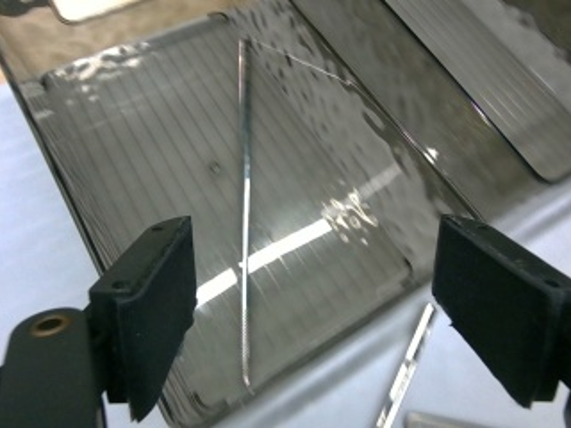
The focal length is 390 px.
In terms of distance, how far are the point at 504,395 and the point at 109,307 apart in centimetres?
23.5

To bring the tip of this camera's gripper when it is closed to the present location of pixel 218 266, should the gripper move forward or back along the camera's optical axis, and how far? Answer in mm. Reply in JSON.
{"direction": "forward", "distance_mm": 117}

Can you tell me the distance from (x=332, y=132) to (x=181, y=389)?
0.179m

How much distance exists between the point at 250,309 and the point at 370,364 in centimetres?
7.5

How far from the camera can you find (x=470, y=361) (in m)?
0.225

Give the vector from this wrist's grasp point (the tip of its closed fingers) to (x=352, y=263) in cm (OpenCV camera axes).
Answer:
(3.2, 2.3, 12.6)

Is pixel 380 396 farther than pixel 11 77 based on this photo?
Yes

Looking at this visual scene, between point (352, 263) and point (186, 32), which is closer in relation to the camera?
point (352, 263)

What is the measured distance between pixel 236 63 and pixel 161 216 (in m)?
0.133

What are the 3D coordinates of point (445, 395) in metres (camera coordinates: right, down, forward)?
(0.090, 0.102, 0.216)

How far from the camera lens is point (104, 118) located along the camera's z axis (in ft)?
0.871

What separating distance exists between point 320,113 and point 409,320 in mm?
143

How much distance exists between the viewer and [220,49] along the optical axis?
29.6cm

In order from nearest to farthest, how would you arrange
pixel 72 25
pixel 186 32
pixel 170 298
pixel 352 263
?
1. pixel 170 298
2. pixel 352 263
3. pixel 72 25
4. pixel 186 32

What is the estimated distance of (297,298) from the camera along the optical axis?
0.228 metres

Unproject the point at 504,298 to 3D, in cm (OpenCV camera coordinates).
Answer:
(4.2, 1.6, 7.5)

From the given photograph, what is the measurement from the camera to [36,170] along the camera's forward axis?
0.246 metres

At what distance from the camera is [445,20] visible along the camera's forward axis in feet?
1.100

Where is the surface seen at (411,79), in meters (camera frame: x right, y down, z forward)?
(0.076, -0.082, 0.234)

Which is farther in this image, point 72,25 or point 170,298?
point 72,25

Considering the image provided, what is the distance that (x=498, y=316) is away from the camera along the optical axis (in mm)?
76

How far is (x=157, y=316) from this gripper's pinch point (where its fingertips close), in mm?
53

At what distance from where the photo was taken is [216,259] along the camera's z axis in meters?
0.232

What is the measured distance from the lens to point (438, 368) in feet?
0.726

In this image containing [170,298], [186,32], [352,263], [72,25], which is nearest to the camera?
[170,298]

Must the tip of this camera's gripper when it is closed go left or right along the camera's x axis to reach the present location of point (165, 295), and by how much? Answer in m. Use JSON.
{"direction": "left", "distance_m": 0.034}
